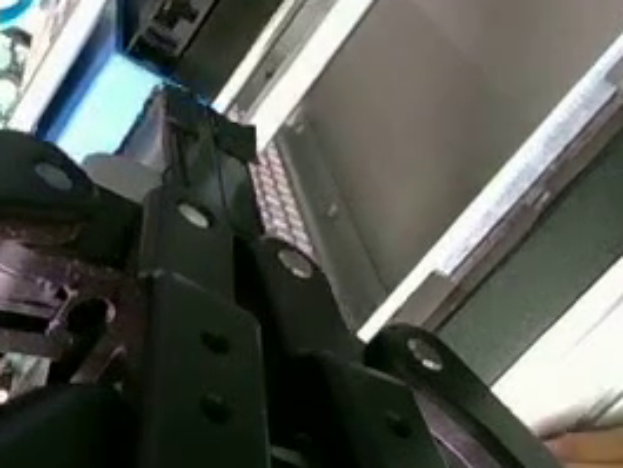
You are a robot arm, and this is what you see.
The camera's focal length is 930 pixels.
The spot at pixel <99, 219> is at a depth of 0.116 m.
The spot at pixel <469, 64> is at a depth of 0.250 m.
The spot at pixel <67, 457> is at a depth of 0.077 m.
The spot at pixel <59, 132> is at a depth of 0.171 m.
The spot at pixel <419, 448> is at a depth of 0.095 m.
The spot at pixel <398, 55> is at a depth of 0.292 m.
